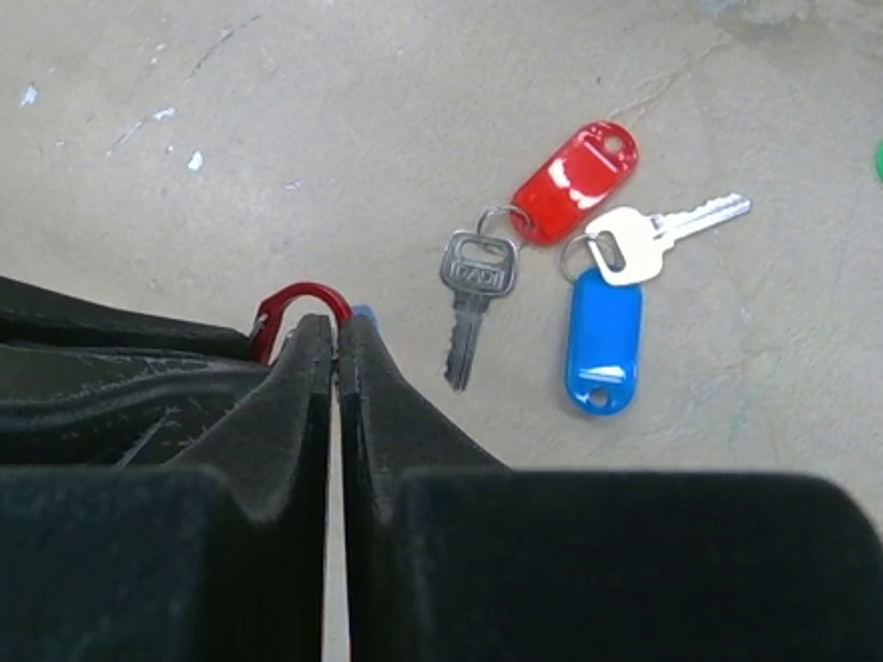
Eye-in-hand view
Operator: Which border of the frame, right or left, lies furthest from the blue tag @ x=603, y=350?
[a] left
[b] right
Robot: [a]
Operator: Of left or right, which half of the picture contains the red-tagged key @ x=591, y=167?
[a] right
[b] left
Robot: [a]
